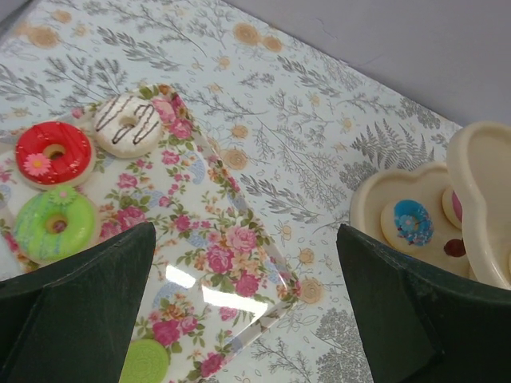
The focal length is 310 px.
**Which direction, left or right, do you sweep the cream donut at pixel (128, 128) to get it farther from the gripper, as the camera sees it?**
left

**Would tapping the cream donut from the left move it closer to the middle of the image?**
yes

